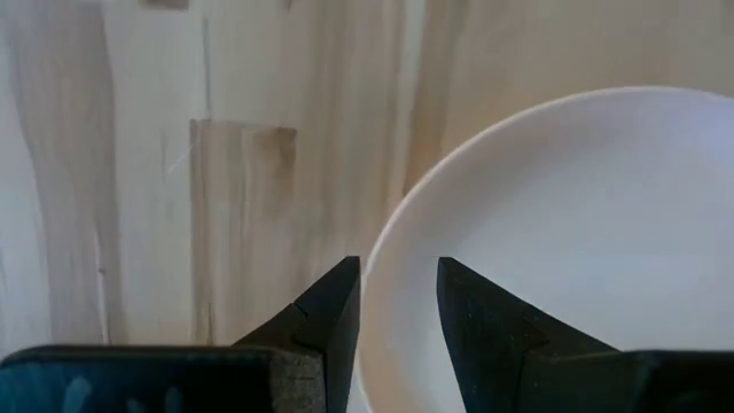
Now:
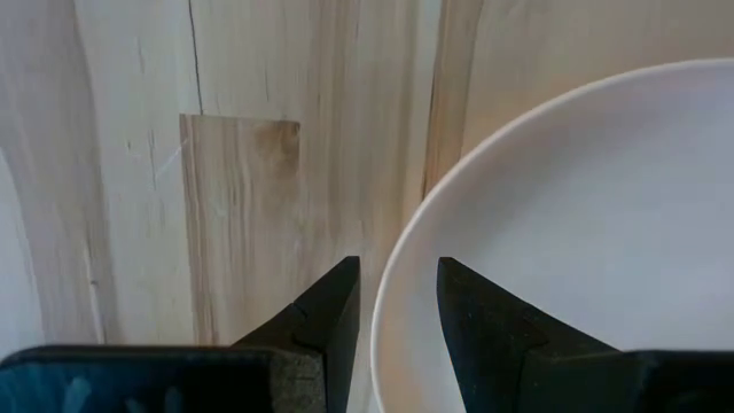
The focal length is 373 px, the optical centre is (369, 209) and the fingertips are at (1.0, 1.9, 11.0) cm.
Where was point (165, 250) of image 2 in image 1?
[170, 245]
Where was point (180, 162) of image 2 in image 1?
[188, 163]
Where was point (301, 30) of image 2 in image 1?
[301, 46]
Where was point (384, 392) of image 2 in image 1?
[370, 390]
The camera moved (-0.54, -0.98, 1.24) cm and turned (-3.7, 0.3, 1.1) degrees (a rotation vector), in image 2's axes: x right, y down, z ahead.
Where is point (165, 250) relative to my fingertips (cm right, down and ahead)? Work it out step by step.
Same point in image 1: (170, 245)
Lens distortion: small
With the camera's turn undone = (170, 245) rotated by (3.7, -0.3, -1.1) degrees = (169, 225)
Shift in y = 225 - 250 = -25 px
Pixels from centre = 225 - 209 = 16 px
Depth = (focal length * move down - pixels from centre * move ahead) / shift = (373 * (-0.98) - 16 * 1.24) / (-25) = (-365.54 - 19.84) / (-25) = -385.38 / (-25) = 15.4 cm
Right of the camera = (x - centre x) * depth / focal length = (165 - 369) * 15.4 / 373 = -8.4 cm
Down from the camera = (y - centre y) * depth / focal length = (250 - 209) * 15.4 / 373 = 1.7 cm
From the fingertips = (right, down, depth) - fingertips = (-8.4, 1.7, 15.4) - (1.0, 1.9, 11.0) = (-9.4, -0.2, 4.4) cm
If I closed now, would that point be between the fingertips? no
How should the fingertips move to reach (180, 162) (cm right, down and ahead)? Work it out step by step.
Same point in image 1: (188, 163)
Lens distortion: small
With the camera's turn undone = (188, 163) rotated by (3.7, -0.3, -1.1) degrees = (183, 142)
Shift in y = 142 - 162 = -20 px
Pixels from centre = 142 - 209 = -67 px
Depth = (focal length * move down - pixels from centre * move ahead) / shift = (373 * (-0.98) - (-67) * 1.24) / (-20) = (-365.54 - (-83.08)) / (-20) = -282.46 / (-20) = 14.1 cm
Right of the camera = (x - centre x) * depth / focal length = (180 - 369) * 14.1 / 373 = -7.1 cm
Down from the camera = (y - centre y) * depth / focal length = (162 - 209) * 14.1 / 373 = -1.8 cm
From the fingertips = (right, down, depth) - fingertips = (-7.1, -1.8, 14.1) - (1.0, 1.9, 11.0) = (-8.1, -3.7, 3.1) cm
If I closed now, would that point be between the fingertips? no
